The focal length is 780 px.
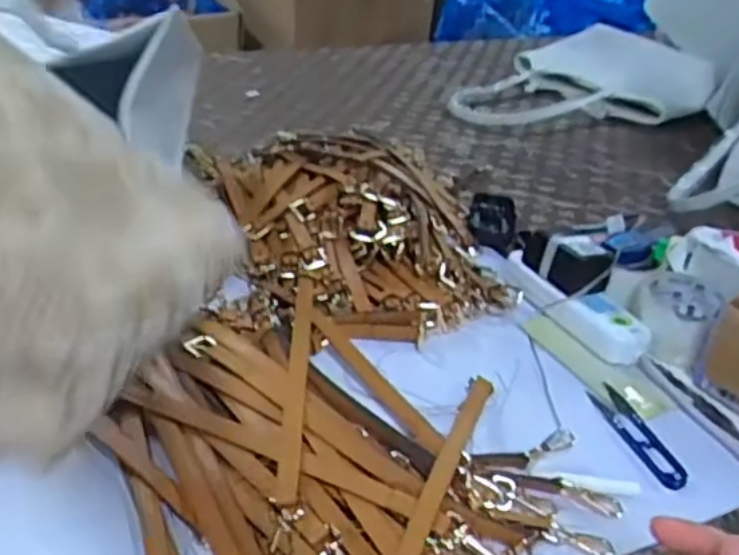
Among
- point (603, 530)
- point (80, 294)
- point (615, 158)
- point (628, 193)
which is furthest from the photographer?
point (615, 158)

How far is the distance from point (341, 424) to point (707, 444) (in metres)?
0.279

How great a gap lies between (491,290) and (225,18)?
6.788 ft

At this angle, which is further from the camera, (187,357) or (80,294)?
(187,357)

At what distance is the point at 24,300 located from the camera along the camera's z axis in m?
0.245

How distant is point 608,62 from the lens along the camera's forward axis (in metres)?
1.405

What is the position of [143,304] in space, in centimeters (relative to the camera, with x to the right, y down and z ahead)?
(-7.7, 0.9, 26.7)

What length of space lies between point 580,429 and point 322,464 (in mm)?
221

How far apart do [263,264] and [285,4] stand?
6.939 ft

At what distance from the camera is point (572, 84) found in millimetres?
1409

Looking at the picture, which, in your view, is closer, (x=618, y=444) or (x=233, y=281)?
(x=618, y=444)

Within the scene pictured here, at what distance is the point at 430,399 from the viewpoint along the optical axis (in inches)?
25.32

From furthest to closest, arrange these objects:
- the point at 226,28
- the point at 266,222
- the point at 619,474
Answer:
1. the point at 226,28
2. the point at 266,222
3. the point at 619,474

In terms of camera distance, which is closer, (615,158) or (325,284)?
(325,284)

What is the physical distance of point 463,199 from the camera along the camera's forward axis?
0.977 m

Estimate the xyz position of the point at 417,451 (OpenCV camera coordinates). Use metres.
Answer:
(0.034, 0.121, 0.547)

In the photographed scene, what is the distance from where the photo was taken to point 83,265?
9.93 inches

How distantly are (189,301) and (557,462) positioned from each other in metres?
0.409

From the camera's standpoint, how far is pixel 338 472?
0.525m

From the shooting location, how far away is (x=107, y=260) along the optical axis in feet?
0.850

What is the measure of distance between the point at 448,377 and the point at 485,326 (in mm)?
91

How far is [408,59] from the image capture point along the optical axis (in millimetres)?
1497

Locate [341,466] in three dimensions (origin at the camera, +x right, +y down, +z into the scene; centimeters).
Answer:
(-1.9, 12.7, 52.9)
